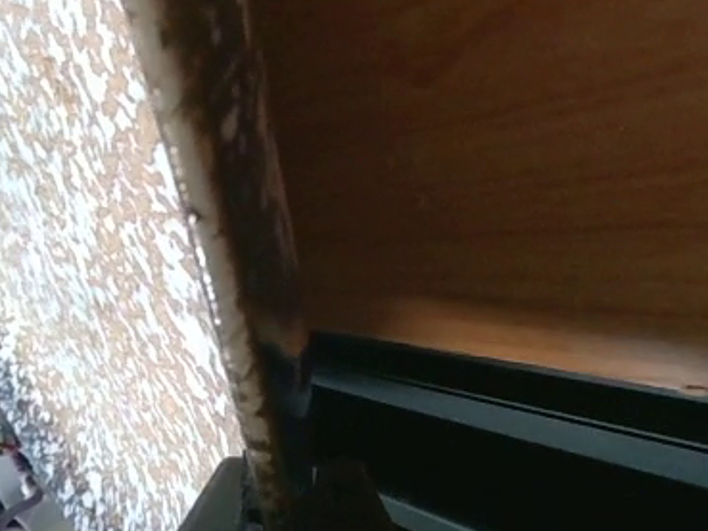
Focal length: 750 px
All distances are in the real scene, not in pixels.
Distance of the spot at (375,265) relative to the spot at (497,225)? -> Approx. 2.9 cm.
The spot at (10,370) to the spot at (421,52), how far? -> Approx. 19.3 cm.
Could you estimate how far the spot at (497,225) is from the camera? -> Approx. 10.5 cm.
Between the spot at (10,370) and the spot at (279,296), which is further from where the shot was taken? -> The spot at (10,370).
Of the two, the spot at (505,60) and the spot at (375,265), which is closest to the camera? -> The spot at (505,60).
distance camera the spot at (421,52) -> Approx. 9.7 cm.
